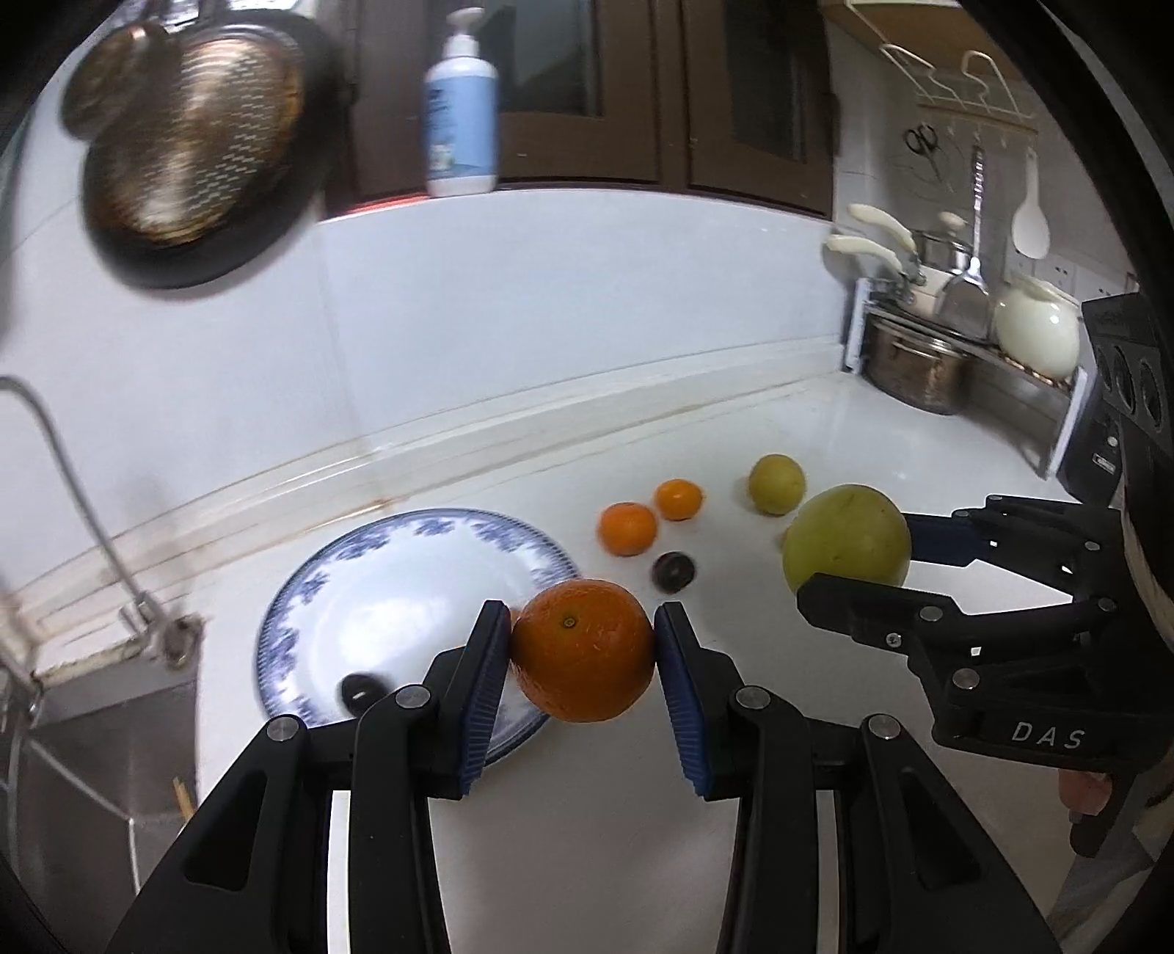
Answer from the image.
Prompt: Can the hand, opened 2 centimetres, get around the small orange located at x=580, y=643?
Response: no

